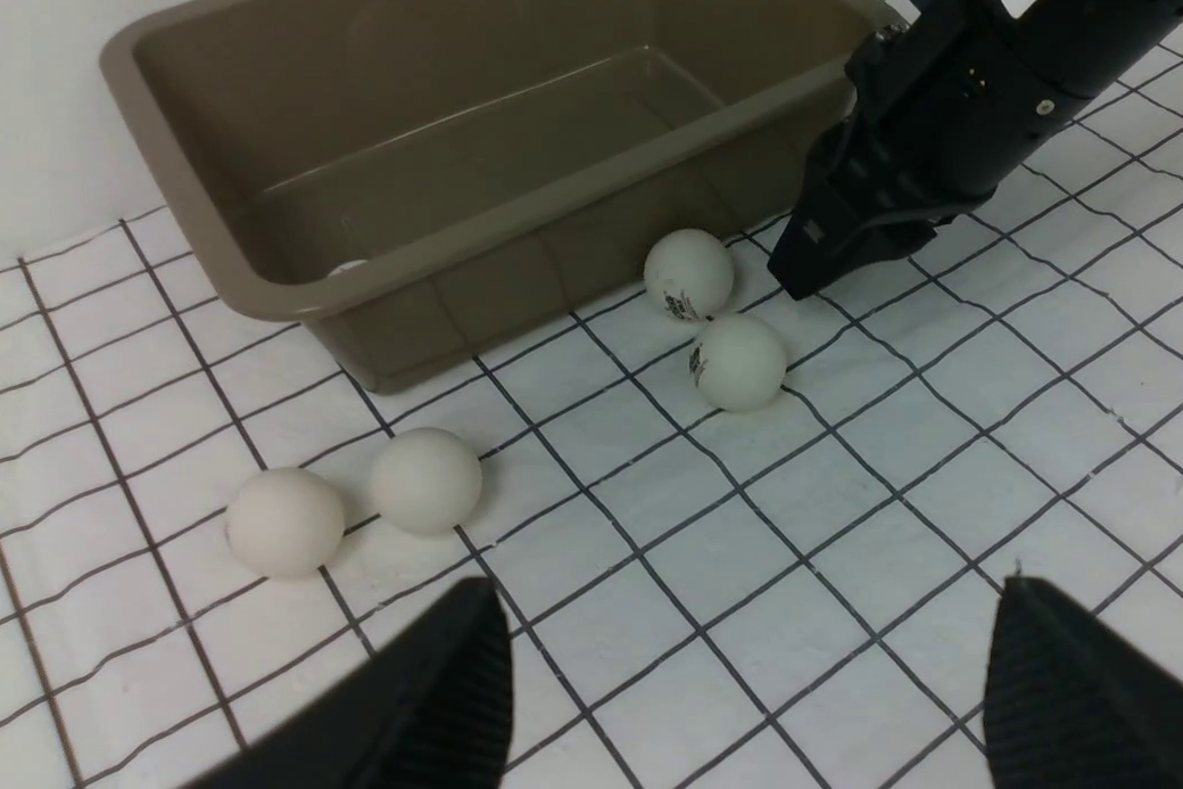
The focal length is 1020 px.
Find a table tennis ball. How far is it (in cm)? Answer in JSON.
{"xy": [284, 511], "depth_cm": 36.2}
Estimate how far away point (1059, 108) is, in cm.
32.0
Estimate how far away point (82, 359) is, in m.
0.452
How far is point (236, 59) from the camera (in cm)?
47.0
